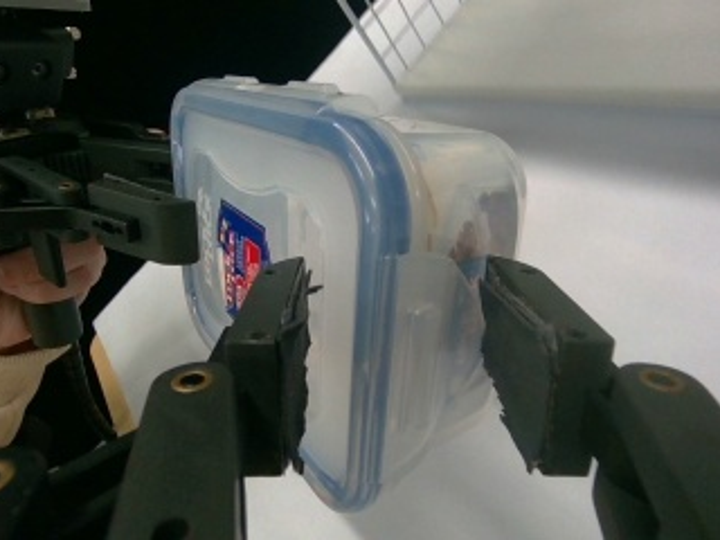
distance the surface at (696,190) and the surface at (577,219)
Use cm. Around 4.8 cm.
Point to the container. If something is missing from the image, reply "N/A". (329,214)
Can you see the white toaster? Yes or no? No.
Is the surface at (282,496) further back in the scene than the surface at (464,25)? Yes or no? No.
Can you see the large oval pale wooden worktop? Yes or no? No.
